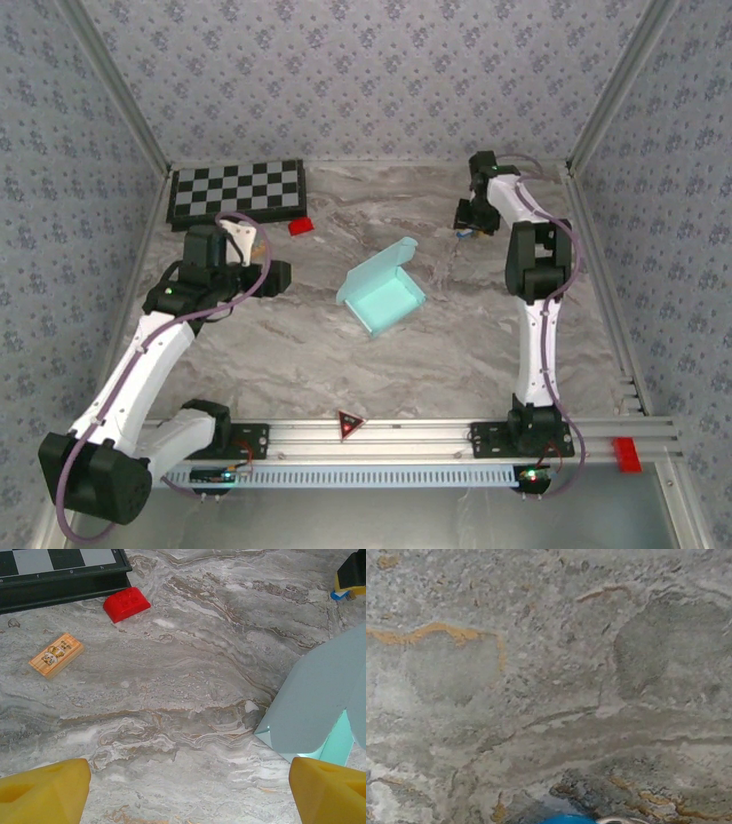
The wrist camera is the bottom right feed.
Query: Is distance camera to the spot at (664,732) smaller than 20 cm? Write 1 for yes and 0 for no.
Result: 1
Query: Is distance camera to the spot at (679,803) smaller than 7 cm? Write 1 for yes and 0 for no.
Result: 0
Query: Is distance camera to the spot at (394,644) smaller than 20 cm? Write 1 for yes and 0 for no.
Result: 1
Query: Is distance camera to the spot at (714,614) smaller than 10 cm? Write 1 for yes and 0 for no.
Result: 1
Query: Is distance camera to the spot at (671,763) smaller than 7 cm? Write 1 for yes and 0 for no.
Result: 0
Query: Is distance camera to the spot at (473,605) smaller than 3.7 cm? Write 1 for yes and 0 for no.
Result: 0
